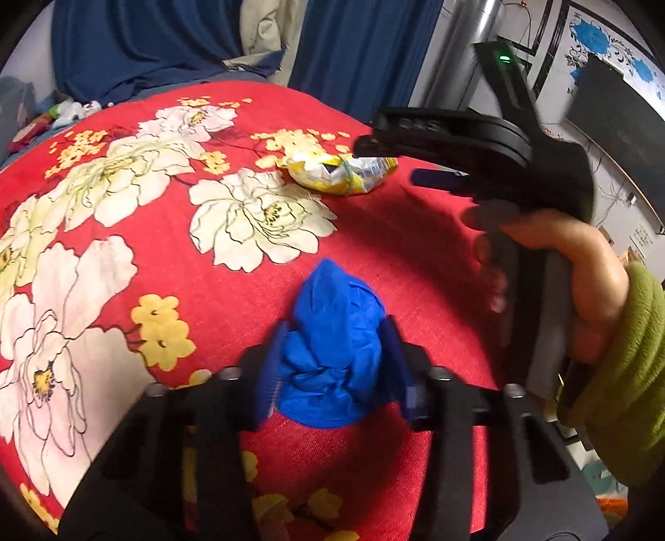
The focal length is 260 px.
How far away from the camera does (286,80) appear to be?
137.1cm

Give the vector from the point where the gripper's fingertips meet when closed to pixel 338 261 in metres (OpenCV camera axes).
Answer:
(0.004, -0.037, 0.034)

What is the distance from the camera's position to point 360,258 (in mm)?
171

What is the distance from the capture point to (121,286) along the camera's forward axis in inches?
4.11

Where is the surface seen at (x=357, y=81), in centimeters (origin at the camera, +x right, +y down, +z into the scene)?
(19.1, -139.5, 158.0)

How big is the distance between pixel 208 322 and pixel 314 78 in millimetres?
1871

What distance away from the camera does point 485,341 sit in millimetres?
147

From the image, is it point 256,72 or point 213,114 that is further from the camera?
point 256,72

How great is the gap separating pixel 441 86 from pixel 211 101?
7.265 feet

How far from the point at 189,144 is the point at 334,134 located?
182mm

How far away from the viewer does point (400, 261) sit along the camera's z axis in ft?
0.589

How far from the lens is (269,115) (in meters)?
0.310

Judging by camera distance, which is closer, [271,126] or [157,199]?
[157,199]

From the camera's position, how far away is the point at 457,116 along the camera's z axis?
98mm

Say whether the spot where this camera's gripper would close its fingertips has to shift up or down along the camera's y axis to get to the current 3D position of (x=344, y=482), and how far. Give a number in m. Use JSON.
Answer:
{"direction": "down", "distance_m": 0.058}

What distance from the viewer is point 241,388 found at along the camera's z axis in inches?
2.78

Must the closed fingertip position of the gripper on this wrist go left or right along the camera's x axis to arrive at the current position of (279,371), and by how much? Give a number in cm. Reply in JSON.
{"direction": "left", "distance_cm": 2.1}

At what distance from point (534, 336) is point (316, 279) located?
12.4cm

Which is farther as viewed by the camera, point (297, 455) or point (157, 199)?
point (157, 199)

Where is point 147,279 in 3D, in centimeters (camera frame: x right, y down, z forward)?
(-10.2, 0.8, 11.5)

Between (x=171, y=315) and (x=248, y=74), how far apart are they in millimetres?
1344

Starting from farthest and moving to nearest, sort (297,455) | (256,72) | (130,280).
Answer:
(256,72)
(130,280)
(297,455)

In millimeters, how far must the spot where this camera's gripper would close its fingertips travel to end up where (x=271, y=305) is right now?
34

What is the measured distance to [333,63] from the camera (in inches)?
54.41

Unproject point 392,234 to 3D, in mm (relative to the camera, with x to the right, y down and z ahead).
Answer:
(49, -24, 200)

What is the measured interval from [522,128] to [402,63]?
2.175 m

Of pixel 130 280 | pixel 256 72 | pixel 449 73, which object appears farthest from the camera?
pixel 449 73
